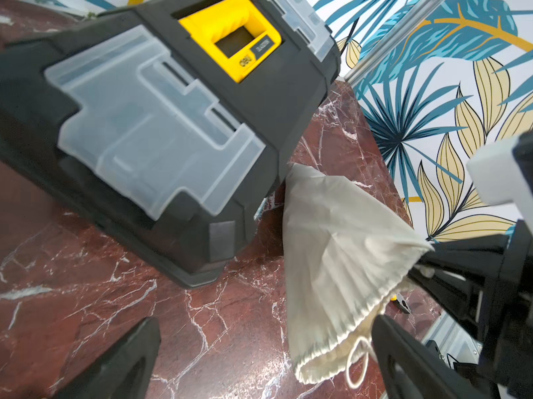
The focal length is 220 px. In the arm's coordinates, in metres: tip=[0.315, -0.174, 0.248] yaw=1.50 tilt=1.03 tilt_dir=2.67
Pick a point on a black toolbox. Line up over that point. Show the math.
Black toolbox: pixel (157, 140)
Spot straight below the gripper: (161, 317)
Gap right in the picture ≈ -0.054 m
Gap up in the picture ≈ 0.102 m
Picture right, in the arm's axes = (cos(yaw), sin(yaw)) = (cos(1.50), sin(1.50)) = (0.071, 0.997)
Picture up, in the arm's axes = (-sin(yaw), cos(yaw)) = (-0.997, 0.071)
Move = gap right × picture right + gap up × picture up = -0.054 × (0.071, 0.997) + 0.102 × (-0.997, 0.071) = (-0.106, -0.047) m
New position = tip + move = (0.315, -0.174) + (-0.106, -0.047) = (0.209, -0.221) m
Distance to move = √((-0.106)² + (-0.047)²) = 0.116 m
Lined up before the move (within 0.02 m)? 0.116 ≥ 0.02, so no
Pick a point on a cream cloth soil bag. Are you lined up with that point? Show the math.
Cream cloth soil bag: pixel (353, 250)
Spot straight below the gripper: (161, 317)
Gap right in the picture ≈ 0.137 m
Gap up in the picture ≈ 0.057 m
Picture right, in the arm's axes = (cos(yaw), sin(yaw)) = (cos(1.50), sin(1.50)) = (0.071, 0.997)
Picture up, in the arm's axes = (-sin(yaw), cos(yaw)) = (-0.997, 0.071)
Move = gap right × picture right + gap up × picture up = 0.137 × (0.071, 0.997) + 0.057 × (-0.997, 0.071) = (-0.047, 0.141) m
New position = tip + move = (0.315, -0.174) + (-0.047, 0.141) = (0.268, -0.033) m
Distance to move = √((-0.047)² + 0.141²) = 0.149 m
Lined up (within 0.02 m)? 0.149 ≥ 0.02, so no
